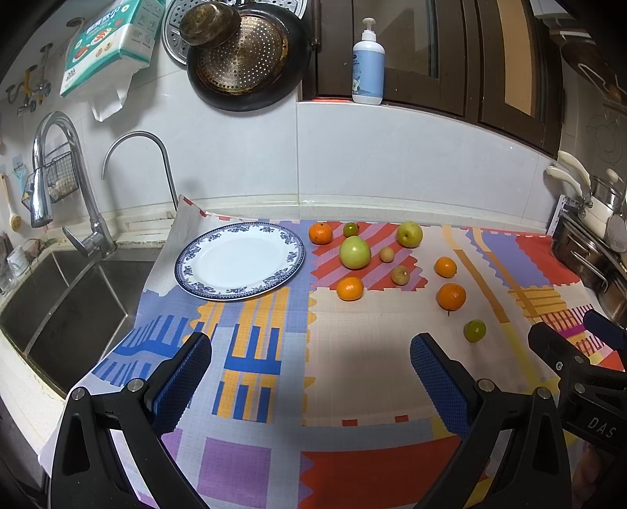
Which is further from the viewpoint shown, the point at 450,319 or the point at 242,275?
the point at 242,275

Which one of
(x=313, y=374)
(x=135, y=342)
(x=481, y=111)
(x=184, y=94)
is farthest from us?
(x=481, y=111)

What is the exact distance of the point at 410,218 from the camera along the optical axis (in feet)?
1.547

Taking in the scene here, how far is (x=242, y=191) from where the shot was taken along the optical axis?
0.473m

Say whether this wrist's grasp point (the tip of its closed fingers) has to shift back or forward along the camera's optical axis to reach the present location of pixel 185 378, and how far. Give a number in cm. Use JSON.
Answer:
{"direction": "back", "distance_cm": 5.5}

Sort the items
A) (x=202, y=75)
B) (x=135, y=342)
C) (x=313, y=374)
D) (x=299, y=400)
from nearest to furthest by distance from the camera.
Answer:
(x=299, y=400)
(x=313, y=374)
(x=135, y=342)
(x=202, y=75)

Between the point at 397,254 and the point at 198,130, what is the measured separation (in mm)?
455

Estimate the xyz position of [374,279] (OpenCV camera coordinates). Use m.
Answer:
(0.096, 0.020, 0.354)

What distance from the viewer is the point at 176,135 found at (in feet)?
1.284

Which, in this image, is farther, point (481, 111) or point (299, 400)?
point (481, 111)

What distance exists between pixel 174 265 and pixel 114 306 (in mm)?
161

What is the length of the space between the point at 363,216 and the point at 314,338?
0.298 meters

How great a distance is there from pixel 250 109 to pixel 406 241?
14.73 inches

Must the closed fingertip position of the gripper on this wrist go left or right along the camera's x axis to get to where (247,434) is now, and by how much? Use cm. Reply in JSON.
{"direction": "left", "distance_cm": 5.8}

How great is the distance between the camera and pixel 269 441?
17.1 centimetres

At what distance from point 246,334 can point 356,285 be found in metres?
0.153

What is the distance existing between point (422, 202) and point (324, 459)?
48.8cm

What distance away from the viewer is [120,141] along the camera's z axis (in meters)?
0.256

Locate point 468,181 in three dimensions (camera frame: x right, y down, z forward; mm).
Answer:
(346, -185, 421)

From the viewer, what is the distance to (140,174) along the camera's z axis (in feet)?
1.438

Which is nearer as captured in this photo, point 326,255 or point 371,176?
point 326,255

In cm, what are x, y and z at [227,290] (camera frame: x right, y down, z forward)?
(-11.6, 3.4, 32.2)

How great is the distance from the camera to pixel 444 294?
0.945 ft

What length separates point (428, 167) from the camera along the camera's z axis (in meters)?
0.415

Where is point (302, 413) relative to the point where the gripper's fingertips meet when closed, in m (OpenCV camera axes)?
(-0.007, 0.104, 0.066)

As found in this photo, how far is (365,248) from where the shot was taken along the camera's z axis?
35.3cm

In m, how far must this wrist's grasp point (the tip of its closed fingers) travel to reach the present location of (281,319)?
0.169
